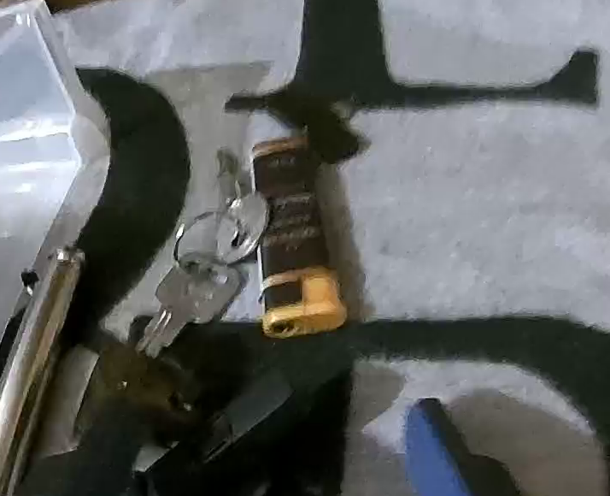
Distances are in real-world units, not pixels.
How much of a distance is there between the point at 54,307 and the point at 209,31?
0.592 feet

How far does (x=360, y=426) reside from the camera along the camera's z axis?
13.2 centimetres

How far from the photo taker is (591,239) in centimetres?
15.8

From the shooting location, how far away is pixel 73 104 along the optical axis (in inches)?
7.96

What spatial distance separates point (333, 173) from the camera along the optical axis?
193 mm

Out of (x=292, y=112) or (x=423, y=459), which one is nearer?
(x=423, y=459)

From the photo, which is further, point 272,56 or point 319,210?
point 272,56

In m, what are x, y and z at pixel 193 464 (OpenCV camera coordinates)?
(-0.026, 0.051, 0.114)

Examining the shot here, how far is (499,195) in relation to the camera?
0.576 ft

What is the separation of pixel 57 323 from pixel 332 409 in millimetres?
92

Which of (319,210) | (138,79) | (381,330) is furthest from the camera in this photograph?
(138,79)

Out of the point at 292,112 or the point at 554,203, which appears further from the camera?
the point at 292,112

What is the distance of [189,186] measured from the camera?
199mm

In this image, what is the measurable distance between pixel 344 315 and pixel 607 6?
217mm

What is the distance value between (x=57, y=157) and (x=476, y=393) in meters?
0.196

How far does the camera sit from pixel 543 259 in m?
0.156

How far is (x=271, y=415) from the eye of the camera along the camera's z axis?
0.116 meters

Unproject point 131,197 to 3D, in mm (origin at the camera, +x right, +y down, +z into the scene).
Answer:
(-68, -20, 200)

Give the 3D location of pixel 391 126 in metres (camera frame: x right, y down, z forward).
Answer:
(0.035, -0.049, 0.205)

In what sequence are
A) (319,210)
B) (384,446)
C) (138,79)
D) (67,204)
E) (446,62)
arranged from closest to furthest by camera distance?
(384,446) < (319,210) < (67,204) < (446,62) < (138,79)

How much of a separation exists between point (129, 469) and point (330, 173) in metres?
0.132

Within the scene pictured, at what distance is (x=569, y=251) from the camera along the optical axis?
157 mm
